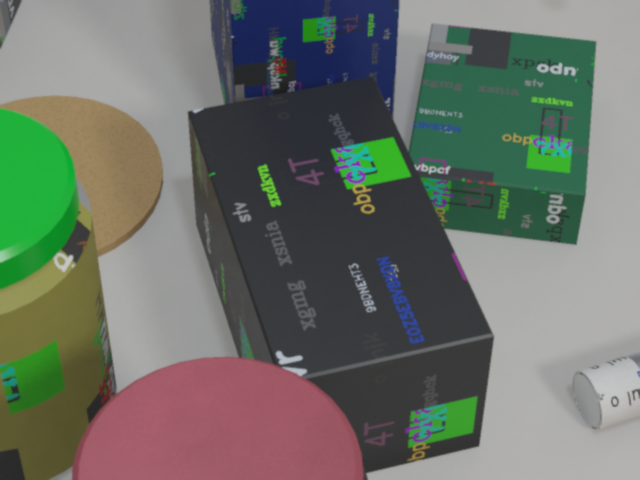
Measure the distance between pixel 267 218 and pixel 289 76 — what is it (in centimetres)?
8.3

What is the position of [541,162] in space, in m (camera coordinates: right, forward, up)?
(0.083, 0.599, 0.029)

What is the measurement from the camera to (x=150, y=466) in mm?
413

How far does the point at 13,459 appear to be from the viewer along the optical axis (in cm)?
51.4

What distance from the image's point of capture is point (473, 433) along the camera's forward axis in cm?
53.8

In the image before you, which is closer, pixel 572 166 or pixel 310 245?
pixel 310 245

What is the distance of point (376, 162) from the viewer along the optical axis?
0.55 meters

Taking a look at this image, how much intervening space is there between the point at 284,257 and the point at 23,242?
99mm

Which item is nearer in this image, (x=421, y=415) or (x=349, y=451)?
(x=349, y=451)

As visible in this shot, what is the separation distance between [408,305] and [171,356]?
10.5 cm

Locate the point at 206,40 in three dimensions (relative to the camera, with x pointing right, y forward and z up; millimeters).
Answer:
(-49, 690, 86)

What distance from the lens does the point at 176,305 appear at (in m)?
0.59

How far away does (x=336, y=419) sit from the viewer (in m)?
0.42

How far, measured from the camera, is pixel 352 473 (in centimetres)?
41.1

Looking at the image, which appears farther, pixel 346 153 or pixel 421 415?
pixel 346 153

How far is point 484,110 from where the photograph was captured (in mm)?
619

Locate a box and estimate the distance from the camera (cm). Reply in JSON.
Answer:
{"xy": [342, 266], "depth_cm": 52.0}

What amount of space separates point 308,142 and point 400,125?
10.3 centimetres
